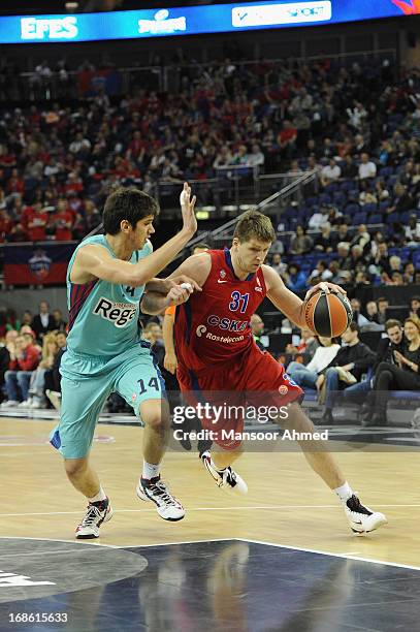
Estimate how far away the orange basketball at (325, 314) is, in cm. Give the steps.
Edges: (328, 291), (328, 337)
Physical size ≈ 26.0 cm
Size in pixels = 337 - 291 = 46 px
Focal length ≈ 1090 px
Depth = focal length × physical size / size in pixels = 1090 × 26.0 / 46 = 616.1 cm
